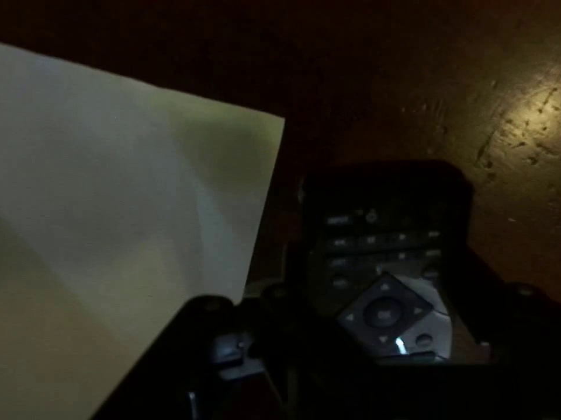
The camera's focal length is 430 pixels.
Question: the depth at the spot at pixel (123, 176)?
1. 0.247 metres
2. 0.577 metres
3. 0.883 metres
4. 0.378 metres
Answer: 1

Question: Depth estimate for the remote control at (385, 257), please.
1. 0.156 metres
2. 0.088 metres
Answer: 1

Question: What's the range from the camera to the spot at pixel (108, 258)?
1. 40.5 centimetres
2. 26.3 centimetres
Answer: 2

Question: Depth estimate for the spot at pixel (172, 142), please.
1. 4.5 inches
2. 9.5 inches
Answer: 2

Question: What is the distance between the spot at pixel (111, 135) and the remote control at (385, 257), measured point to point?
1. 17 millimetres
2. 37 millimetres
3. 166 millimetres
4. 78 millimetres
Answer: 3

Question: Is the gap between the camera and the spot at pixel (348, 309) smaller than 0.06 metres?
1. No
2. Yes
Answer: 1

